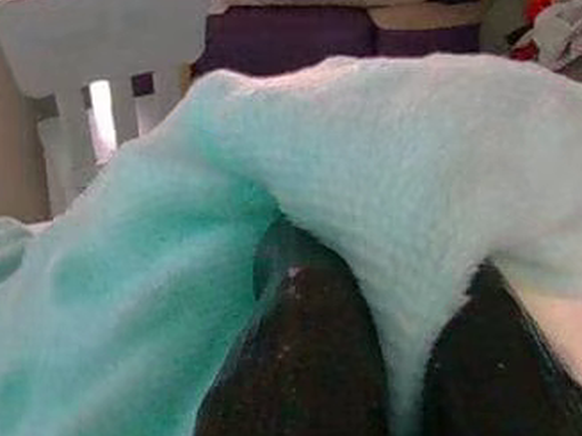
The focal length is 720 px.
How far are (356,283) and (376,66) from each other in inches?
1.39

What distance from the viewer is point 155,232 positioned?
0.110 m

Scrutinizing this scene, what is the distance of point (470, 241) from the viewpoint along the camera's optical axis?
7.2cm

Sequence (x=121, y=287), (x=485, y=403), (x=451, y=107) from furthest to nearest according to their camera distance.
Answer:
(x=121, y=287)
(x=451, y=107)
(x=485, y=403)

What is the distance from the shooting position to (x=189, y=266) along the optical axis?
0.104 m

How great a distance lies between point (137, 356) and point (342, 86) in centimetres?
4.6

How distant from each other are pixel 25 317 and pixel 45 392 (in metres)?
0.016

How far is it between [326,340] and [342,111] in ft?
0.102

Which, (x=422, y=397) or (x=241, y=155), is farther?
(x=241, y=155)

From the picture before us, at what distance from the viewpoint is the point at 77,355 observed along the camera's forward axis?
0.105m

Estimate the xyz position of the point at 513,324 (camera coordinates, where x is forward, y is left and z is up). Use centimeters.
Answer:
(6.6, -2.0, -1.0)

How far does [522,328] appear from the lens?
0.066 m

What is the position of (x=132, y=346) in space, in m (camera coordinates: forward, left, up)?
(0.102, 0.022, -0.018)

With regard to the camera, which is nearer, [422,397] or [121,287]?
[422,397]

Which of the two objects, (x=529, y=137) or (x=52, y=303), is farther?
(x=52, y=303)

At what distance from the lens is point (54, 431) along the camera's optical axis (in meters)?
0.100

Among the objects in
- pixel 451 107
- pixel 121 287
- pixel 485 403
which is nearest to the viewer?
pixel 485 403

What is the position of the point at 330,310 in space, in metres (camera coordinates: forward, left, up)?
(0.067, -0.004, -0.008)

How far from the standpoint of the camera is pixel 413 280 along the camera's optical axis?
0.230 feet

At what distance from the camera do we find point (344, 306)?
68 millimetres

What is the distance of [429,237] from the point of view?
0.233 ft

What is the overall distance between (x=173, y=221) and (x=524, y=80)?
2.13 inches
